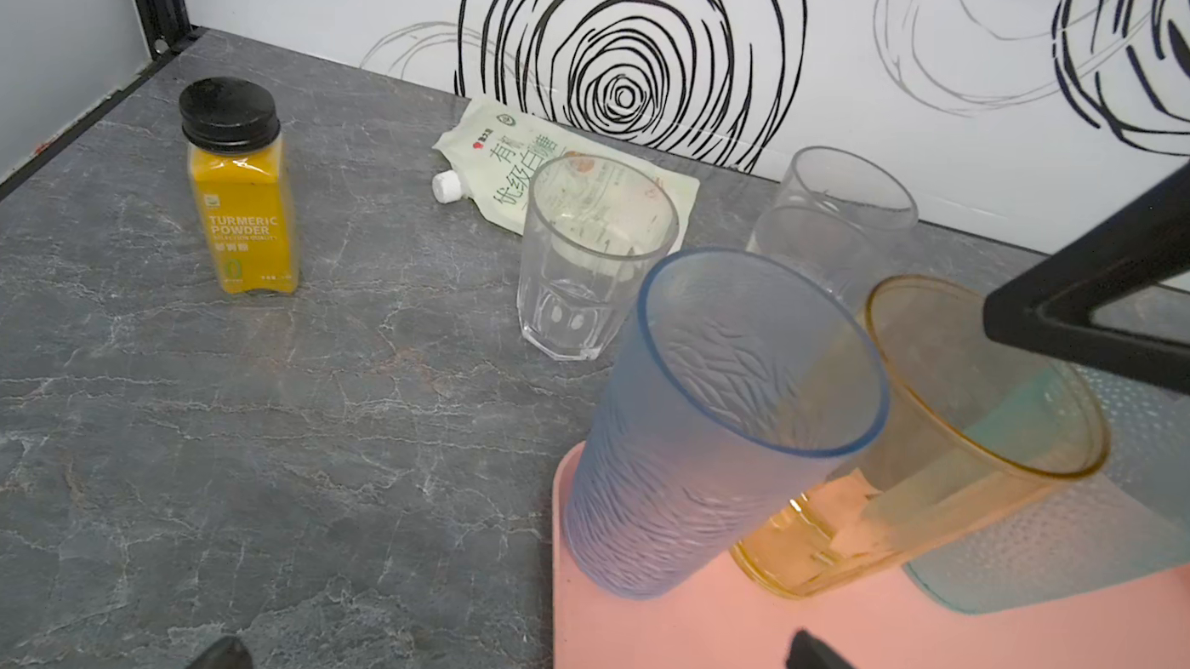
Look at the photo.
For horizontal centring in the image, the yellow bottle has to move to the right.
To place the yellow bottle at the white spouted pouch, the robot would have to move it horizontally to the right in the image.
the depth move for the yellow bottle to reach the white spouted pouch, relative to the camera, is farther
